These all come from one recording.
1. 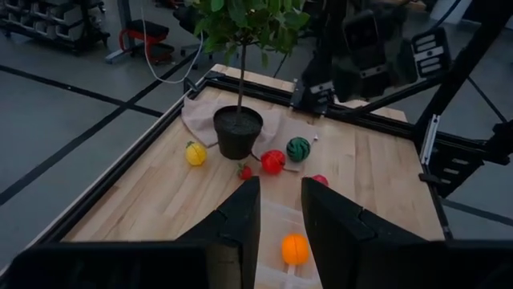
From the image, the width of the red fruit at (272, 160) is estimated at 2 in.
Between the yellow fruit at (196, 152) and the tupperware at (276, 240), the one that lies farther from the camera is the yellow fruit.
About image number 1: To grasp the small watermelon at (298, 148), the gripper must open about 2 in.
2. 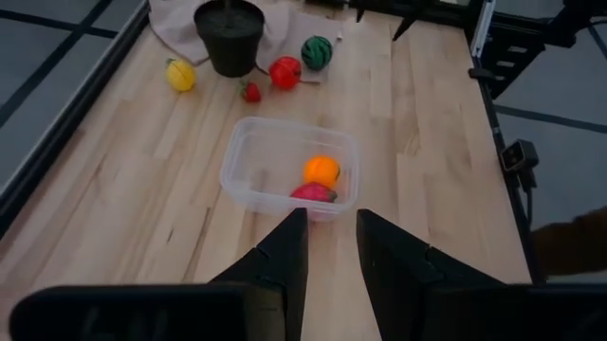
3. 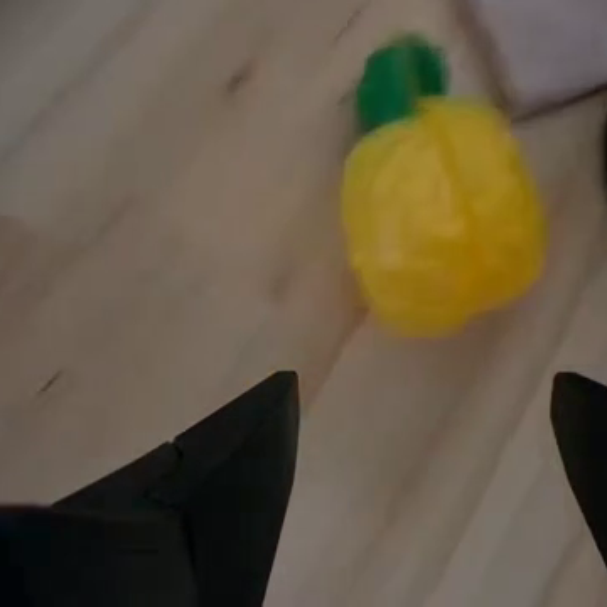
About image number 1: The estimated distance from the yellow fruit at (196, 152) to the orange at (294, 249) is 12 in.
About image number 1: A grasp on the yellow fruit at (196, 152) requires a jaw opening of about 2 in.
